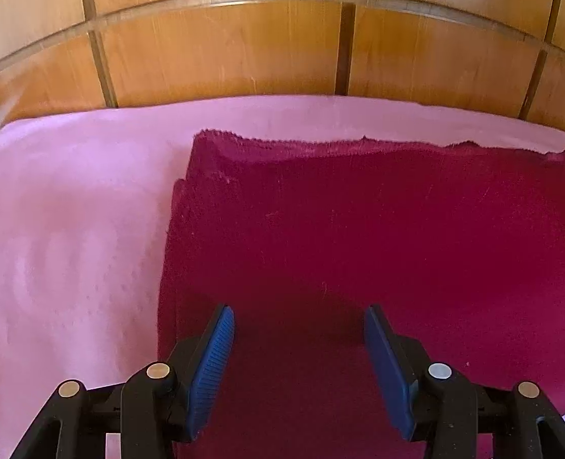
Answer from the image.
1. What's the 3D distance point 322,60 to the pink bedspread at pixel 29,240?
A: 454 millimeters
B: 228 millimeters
A
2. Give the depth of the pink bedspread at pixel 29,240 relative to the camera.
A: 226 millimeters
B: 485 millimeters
A
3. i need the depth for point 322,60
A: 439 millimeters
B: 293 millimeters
A
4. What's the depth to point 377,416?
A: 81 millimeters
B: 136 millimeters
B
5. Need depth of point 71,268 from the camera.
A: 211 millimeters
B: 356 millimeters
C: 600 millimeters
A
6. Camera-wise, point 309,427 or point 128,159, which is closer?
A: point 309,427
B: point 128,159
A
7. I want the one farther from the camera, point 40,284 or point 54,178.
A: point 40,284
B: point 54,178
B
